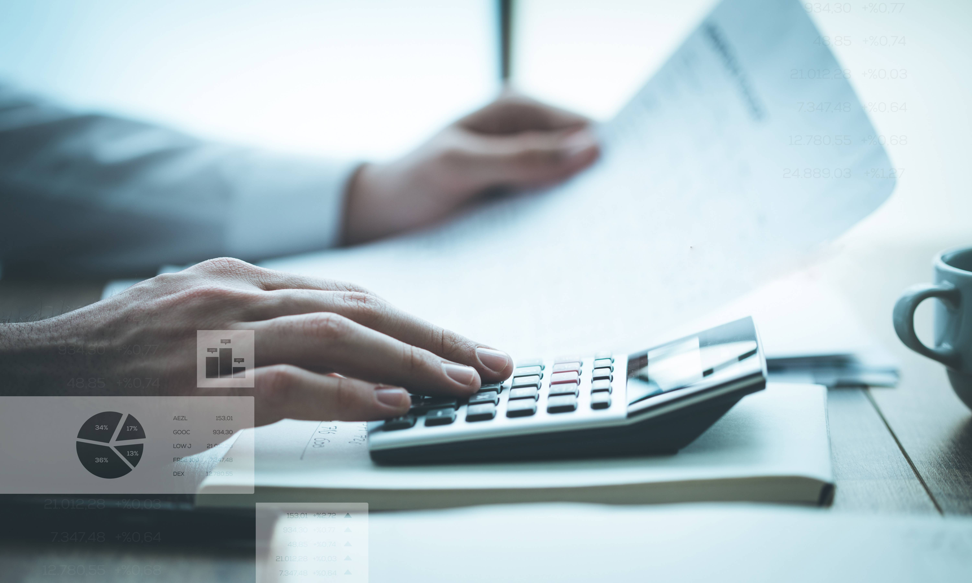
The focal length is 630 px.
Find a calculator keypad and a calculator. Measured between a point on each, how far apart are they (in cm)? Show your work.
Calculator keypad: at (523, 393), depth: about 27.9 cm
Calculator: at (584, 405), depth: about 26.6 cm
Gap across the image: about 2.5 cm
Depth gap = 27.9 - 26.6 = 1.3 cm
Total distance = sqrt(gap across the image^2 + depth gap^2) = sqrt(2.5^2 + 1.3^2) = 2.8 cm
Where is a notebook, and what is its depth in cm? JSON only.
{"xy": [702, 470], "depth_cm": 24.4}
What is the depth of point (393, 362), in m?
0.284
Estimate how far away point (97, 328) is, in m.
0.300
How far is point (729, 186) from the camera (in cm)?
39.9
